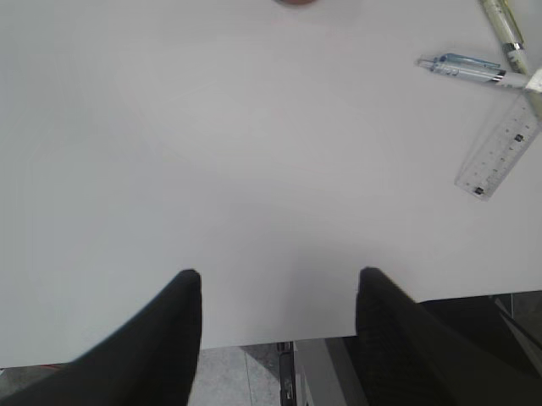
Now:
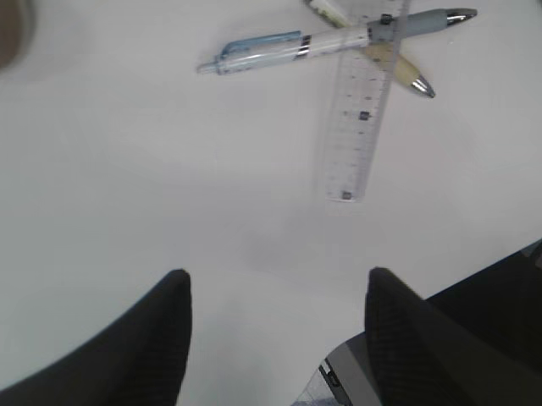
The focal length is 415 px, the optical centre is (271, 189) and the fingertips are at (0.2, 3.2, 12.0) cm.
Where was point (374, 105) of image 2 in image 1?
[528, 133]
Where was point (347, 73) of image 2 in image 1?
[520, 104]
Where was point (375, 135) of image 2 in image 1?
[520, 155]
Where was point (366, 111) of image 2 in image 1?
[521, 135]
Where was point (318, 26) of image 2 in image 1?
[506, 69]
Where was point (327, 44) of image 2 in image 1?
[514, 81]
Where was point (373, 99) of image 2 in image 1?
[529, 129]
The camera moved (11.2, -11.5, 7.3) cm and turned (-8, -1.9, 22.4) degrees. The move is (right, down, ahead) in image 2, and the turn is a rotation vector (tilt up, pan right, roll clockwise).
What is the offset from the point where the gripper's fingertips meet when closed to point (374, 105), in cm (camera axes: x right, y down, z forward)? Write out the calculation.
Match in image 1: (528, 133)
Lens distortion: small
Without the rotation = (528, 133) rotated by (8, 1.9, -22.4) degrees = (504, -32)
Disparity in y = -32 - 105 = -137 px
Pixels from centre = -32 - 189 = -221 px
Depth = (focal length * move down - pixels from centre * move ahead) / disparity = (415 * (-11.5) - (-221) * 7.3) / (-137) = (-4772.5 - (-1613.3)) / (-137) = -3159.2 / (-137) = 23.1 cm
Right of the camera = (x - centre x) * depth / focal length = (374 - 271) * 23.1 / 415 = 5.7 cm
Down from the camera = (y - centre y) * depth / focal length = (105 - 189) * 23.1 / 415 = -4.7 cm
Offset = (right, down, depth) - fingertips = (5.7, -4.7, 23.1) - (0.2, 3.2, 12.0) = (5.5, -7.9, 11.1) cm
Would the fingertips close on that exact spot? no
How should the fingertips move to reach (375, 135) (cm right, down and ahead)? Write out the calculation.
Match in image 1: (520, 155)
Lens distortion: small
Without the rotation = (520, 155) rotated by (8, 1.9, -22.4) degrees = (503, -6)
Disparity in y = -6 - 135 = -141 px
Pixels from centre = -6 - 189 = -195 px
Depth = (focal length * move down - pixels from centre * move ahead) / disparity = (415 * (-11.5) - (-195) * 7.3) / (-141) = (-4772.5 - (-1423.5)) / (-141) = -3349 / (-141) = 23.8 cm
Right of the camera = (x - centre x) * depth / focal length = (375 - 271) * 23.8 / 415 = 6.0 cm
Down from the camera = (y - centre y) * depth / focal length = (135 - 189) * 23.8 / 415 = -3.1 cm
Offset = (right, down, depth) - fingertips = (6.0, -3.1, 23.8) - (0.2, 3.2, 12.0) = (5.8, -6.3, 11.8) cm
Would the fingertips close on that exact spot? no
